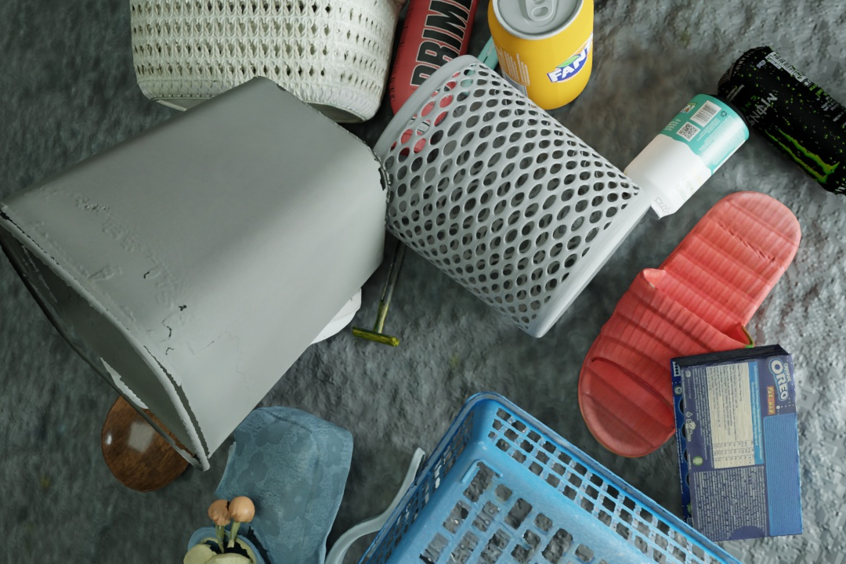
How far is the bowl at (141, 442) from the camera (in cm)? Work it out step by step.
Edge pixels: (109, 409), (178, 477)
True size parallel to the image plane ≈ 9.5 cm
Size in the image = √((178 - 109)² + (477 - 409)²) = 97 px
Focal length ≈ 720 px
Distance = focal length × true size / size in the image = 720 × 9.5 / 97 = 70.5 cm
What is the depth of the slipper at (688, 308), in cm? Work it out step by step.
Edge pixels: (783, 204), (589, 431)
True size parallel to the image plane ≈ 24.2 cm
Size in the image = √((783 - 589)² + (431 - 204)²) = 299 px
Distance = focal length × true size / size in the image = 720 × 24.2 / 299 = 58.3 cm
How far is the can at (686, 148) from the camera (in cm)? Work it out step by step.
Edge pixels: (740, 116), (651, 207)
True size parallel to the image plane ≈ 10.6 cm
Size in the image = √((740 - 651)² + (207 - 116)²) = 127 px
Distance = focal length × true size / size in the image = 720 × 10.6 / 127 = 60.1 cm
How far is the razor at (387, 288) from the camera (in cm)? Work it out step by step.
Edge pixels: (398, 241), (391, 346)
True size parallel to the image plane ≈ 9.9 cm
Size in the image = √((398 - 391)² + (346 - 241)²) = 105 px
Distance = focal length × true size / size in the image = 720 × 9.9 / 105 = 67.9 cm
